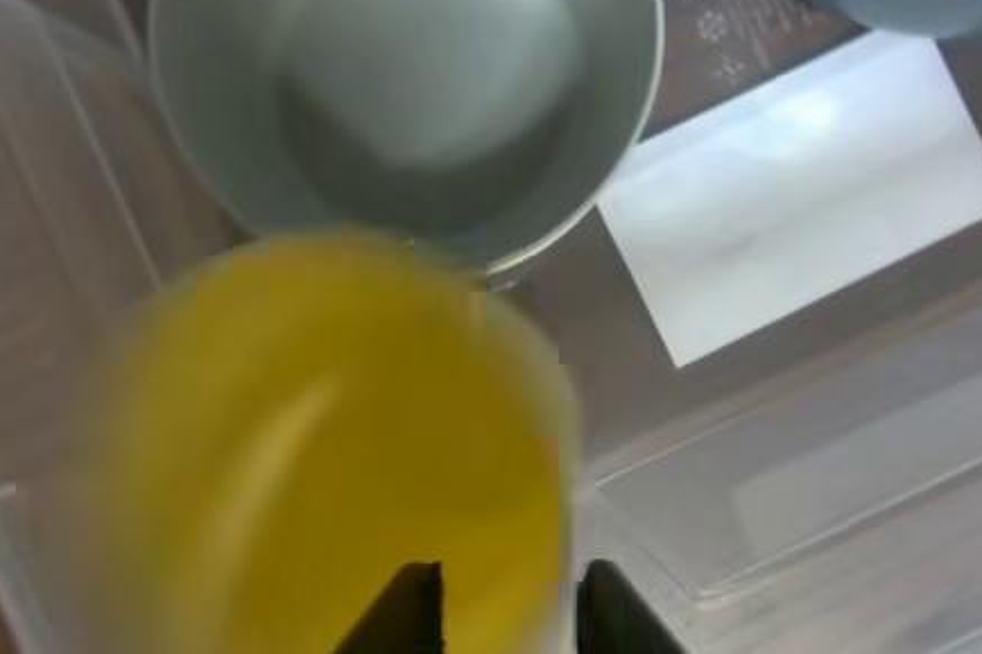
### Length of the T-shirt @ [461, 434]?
I don't see the T-shirt anywhere in the frame.

### How long is the white label @ [804, 188], measured along its longest visible side?
Approximately 0.121 m.

